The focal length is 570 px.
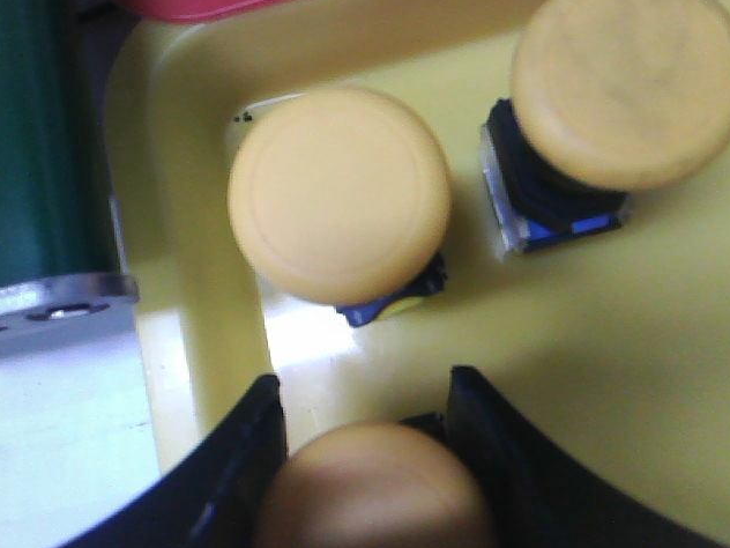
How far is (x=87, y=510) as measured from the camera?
176mm

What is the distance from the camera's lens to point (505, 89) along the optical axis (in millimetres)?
175

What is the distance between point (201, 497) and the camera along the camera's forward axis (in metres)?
0.073

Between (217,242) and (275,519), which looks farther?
(217,242)

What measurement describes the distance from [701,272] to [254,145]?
0.133 metres

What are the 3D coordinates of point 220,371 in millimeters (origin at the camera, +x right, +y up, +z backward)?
(-39, -26, -154)

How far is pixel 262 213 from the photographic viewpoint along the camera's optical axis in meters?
0.098

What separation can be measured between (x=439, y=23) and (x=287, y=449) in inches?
4.99

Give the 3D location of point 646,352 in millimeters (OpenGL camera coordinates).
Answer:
(79, -22, -162)

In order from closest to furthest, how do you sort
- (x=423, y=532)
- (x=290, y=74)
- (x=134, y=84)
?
1. (x=423, y=532)
2. (x=134, y=84)
3. (x=290, y=74)

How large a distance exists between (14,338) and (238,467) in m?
0.141

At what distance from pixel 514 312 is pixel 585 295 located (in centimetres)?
2.1

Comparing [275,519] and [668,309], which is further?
[668,309]

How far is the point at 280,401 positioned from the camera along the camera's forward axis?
0.102 metres

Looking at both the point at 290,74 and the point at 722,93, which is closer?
the point at 722,93

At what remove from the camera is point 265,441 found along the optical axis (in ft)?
0.303

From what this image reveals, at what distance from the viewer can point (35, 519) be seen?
0.580 feet

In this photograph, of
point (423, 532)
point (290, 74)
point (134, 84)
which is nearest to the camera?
point (423, 532)

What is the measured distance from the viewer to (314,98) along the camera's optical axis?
100mm

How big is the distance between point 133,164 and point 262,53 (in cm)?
5.0

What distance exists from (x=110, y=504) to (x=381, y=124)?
147mm

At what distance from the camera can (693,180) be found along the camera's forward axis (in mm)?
167

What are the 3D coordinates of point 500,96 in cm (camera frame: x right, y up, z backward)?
(4.2, 5.5, -17.5)
